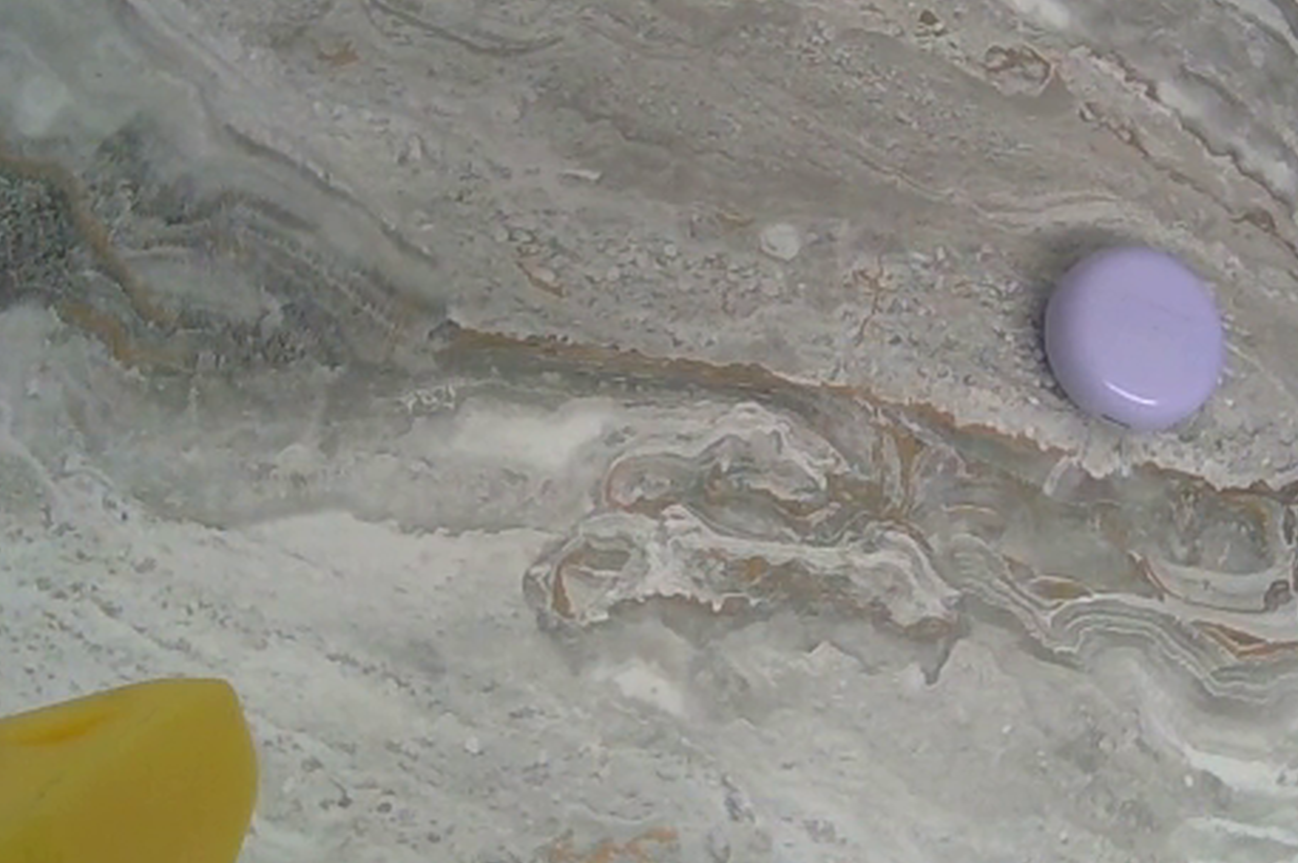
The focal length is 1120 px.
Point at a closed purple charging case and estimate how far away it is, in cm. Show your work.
Position in the image: (1134, 336)
Edges: (1133, 245), (1133, 430)
Size in the image = 430 - 245 = 185 px
Actual size ≈ 4.9 cm
Distance from the camera = focal length * actual size / size in the image = 1120 * 4.9 / 185 = 29.7 cm
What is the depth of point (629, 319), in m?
0.28
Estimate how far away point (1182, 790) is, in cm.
27.9
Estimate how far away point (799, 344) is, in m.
0.29
